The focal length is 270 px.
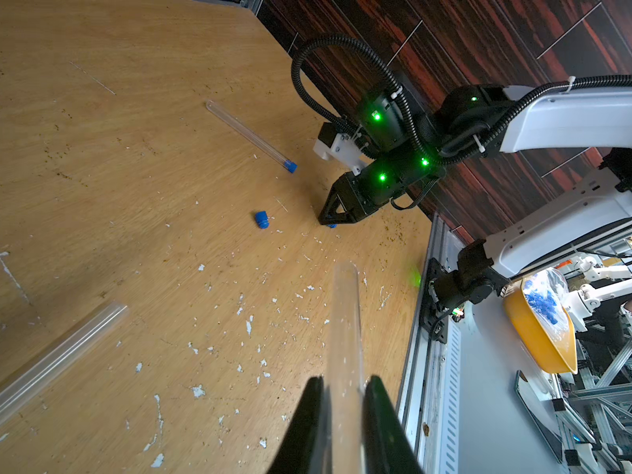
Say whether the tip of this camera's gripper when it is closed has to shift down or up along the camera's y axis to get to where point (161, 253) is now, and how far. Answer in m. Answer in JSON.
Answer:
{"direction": "up", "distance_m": 0.035}

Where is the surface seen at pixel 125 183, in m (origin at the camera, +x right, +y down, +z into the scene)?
(-0.204, -0.053, 0.308)

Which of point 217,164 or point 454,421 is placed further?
point 454,421

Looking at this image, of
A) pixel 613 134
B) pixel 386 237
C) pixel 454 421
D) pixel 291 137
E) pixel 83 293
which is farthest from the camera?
pixel 386 237

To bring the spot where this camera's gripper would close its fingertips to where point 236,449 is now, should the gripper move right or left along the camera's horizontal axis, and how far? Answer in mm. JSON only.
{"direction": "left", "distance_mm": 81}

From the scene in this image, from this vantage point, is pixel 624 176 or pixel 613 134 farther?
pixel 624 176

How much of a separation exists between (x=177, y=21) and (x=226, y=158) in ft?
0.922

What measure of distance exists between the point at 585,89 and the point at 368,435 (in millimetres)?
377

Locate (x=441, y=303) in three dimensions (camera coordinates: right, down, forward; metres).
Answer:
(0.257, 0.127, 0.519)

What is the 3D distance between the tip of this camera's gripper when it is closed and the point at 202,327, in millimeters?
228

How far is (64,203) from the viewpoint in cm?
26.9

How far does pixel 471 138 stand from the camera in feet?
0.947

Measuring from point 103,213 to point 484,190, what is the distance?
30.86 inches

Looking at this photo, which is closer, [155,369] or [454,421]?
[155,369]

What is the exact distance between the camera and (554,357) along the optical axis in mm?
640

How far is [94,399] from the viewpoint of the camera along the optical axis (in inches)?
8.57

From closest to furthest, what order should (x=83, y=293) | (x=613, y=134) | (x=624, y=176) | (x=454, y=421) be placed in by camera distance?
(x=83, y=293) < (x=613, y=134) < (x=624, y=176) < (x=454, y=421)

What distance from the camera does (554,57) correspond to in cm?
50.3

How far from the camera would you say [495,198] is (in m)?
0.682

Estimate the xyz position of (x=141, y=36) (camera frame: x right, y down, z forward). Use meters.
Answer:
(-0.258, -0.280, 0.427)

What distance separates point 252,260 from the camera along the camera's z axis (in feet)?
1.157

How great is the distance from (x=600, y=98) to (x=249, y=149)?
445 mm

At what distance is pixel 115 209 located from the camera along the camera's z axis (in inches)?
11.43

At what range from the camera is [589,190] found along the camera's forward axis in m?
0.333

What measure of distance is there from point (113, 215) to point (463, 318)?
25.03 inches

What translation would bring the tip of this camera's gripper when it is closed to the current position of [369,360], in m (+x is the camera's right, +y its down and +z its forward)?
(0.071, 0.118, 0.290)

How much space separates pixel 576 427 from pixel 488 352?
0.325 metres
